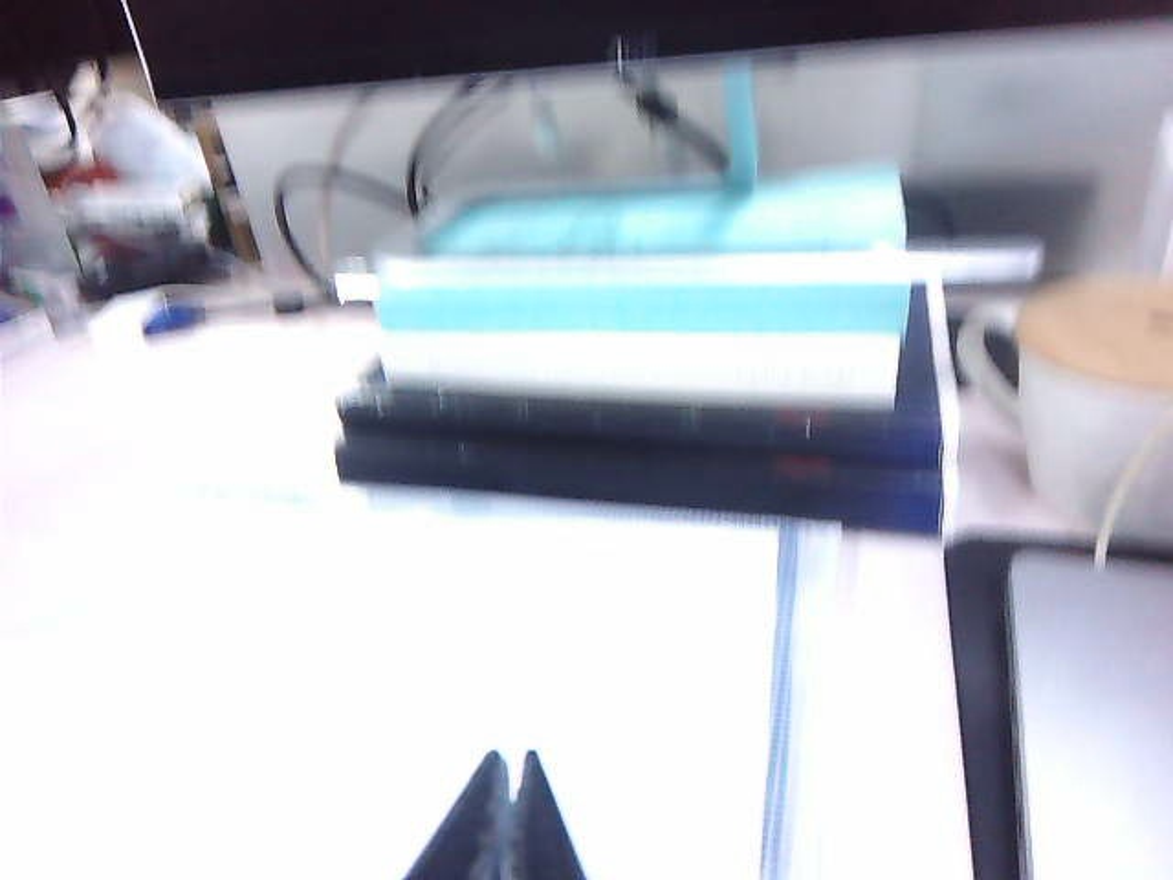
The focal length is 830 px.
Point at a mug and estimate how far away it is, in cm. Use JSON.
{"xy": [1093, 395], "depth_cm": 30.3}
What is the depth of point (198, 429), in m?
0.505
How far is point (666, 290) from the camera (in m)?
0.370
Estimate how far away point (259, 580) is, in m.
0.368
